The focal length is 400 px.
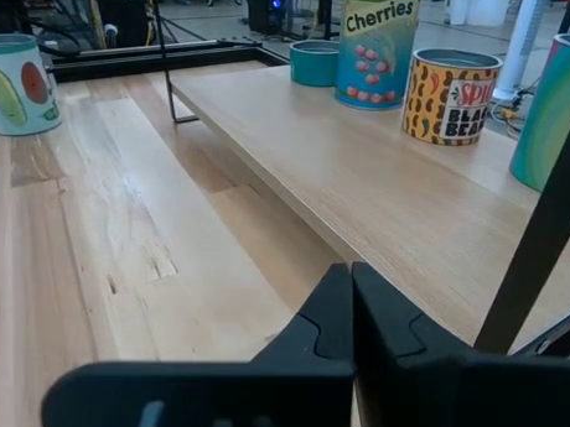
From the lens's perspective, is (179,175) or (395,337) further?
(179,175)

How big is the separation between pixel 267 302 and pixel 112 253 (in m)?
0.11

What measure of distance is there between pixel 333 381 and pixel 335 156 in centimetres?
26.9

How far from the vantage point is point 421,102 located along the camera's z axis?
0.30 m

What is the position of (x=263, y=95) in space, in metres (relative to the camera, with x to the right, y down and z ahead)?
(-0.021, -0.117, 0.407)

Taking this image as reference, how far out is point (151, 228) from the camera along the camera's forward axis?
0.975 ft

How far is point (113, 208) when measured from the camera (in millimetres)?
319

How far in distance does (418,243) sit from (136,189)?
23.6 cm

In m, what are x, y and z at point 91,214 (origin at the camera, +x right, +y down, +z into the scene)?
(-0.146, 0.001, 0.312)

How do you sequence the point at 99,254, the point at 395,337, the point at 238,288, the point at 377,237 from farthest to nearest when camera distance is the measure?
1. the point at 99,254
2. the point at 238,288
3. the point at 377,237
4. the point at 395,337

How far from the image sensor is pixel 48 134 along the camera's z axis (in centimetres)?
43.5

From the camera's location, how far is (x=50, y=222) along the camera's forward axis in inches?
11.92

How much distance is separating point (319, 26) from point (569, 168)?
4.90 m

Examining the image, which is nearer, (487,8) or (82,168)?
(82,168)

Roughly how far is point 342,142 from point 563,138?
14.7 cm

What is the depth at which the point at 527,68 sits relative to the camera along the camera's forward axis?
3.26 m

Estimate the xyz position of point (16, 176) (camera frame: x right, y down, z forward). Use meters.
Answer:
(-0.232, -0.032, 0.361)

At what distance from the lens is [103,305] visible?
236mm

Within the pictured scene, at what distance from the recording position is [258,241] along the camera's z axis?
285 mm

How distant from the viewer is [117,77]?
24.04 inches

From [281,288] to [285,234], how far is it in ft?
0.18

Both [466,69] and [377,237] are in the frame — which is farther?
[466,69]

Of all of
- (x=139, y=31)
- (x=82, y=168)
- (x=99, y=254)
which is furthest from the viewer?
(x=139, y=31)
